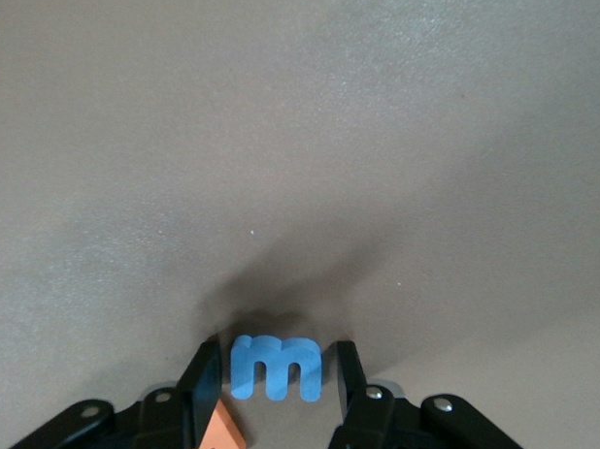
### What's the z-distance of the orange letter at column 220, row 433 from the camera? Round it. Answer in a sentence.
Relative to the camera, the orange letter at column 220, row 433 sits at a depth of 0.15 meters.

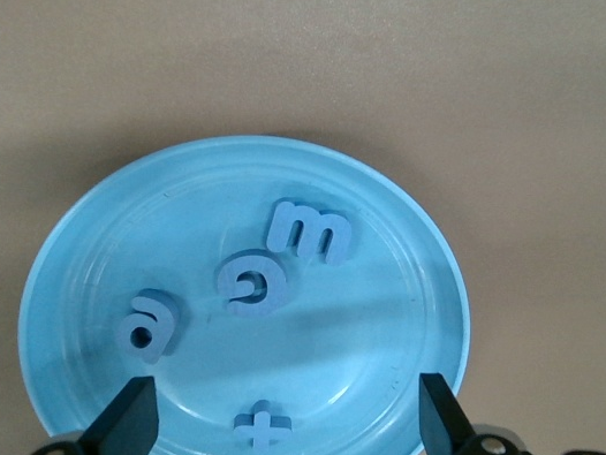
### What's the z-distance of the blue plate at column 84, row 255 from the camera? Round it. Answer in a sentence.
Relative to the camera, the blue plate at column 84, row 255 sits at a depth of 0.19 meters.

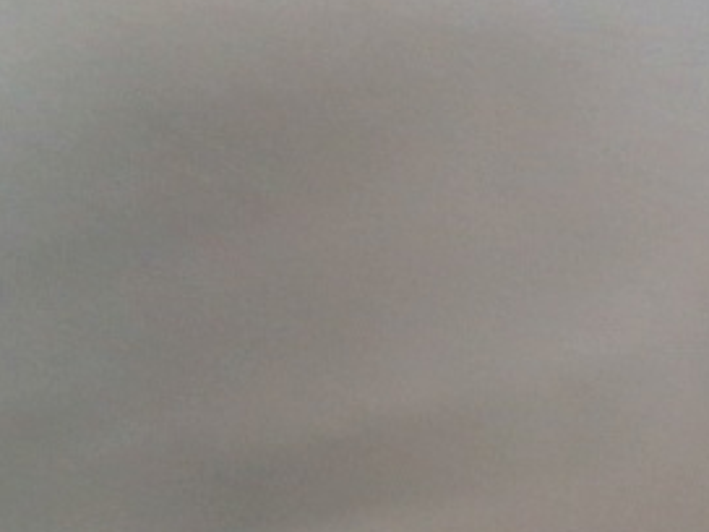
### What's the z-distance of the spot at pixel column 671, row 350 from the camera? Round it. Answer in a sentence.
Relative to the camera, the spot at pixel column 671, row 350 sits at a depth of 0.29 meters.

